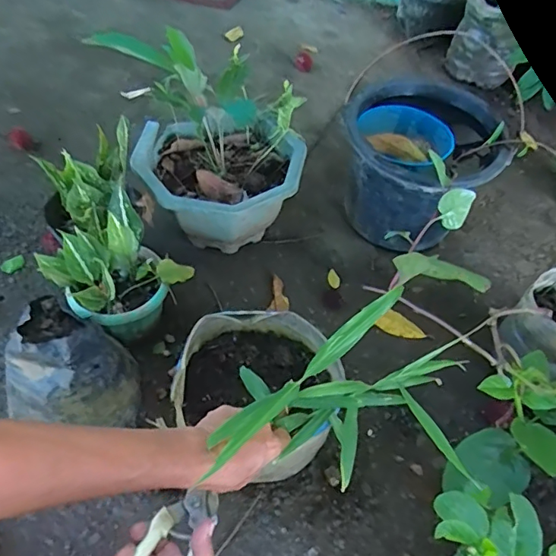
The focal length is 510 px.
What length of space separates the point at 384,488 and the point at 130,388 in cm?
36.0

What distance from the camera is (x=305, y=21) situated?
1505 millimetres

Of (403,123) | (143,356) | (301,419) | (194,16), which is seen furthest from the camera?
(194,16)

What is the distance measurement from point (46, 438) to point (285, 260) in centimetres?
59.3

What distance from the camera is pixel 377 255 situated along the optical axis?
3.071 ft

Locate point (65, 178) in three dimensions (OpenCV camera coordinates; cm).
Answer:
(-28.8, -13.5, 68.4)

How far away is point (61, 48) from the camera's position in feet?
3.919

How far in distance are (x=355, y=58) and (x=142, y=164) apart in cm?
80.4

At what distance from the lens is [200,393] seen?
24.92 inches

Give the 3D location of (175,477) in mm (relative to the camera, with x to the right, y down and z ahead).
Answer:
(-83, 160, 405)

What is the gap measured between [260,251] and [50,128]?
1.886 ft

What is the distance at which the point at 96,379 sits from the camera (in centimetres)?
59.9

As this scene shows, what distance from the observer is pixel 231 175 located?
829 mm

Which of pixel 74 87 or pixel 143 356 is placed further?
pixel 74 87

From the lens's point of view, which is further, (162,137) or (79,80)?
(79,80)

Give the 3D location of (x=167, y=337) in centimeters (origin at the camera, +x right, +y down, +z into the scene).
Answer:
(-17.0, 9.2, 77.9)

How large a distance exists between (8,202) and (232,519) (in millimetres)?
698

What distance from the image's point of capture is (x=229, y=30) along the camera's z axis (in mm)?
1398

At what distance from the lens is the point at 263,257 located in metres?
0.888

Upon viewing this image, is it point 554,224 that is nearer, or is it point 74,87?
point 554,224

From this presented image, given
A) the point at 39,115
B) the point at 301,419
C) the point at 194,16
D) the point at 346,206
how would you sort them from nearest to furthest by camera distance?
the point at 301,419, the point at 346,206, the point at 39,115, the point at 194,16

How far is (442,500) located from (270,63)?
111.8cm

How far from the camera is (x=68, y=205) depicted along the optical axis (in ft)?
2.202
